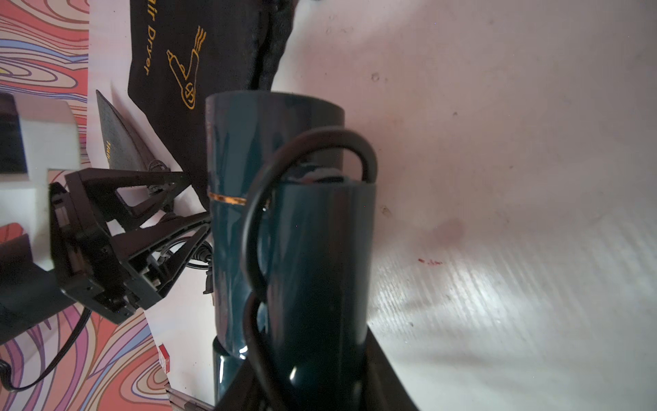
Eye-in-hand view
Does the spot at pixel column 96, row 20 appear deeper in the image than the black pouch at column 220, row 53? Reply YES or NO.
YES.

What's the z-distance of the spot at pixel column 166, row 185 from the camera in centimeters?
25.2

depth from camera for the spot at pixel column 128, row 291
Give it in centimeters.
18.7

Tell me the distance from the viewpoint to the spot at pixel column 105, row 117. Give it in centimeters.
40.9

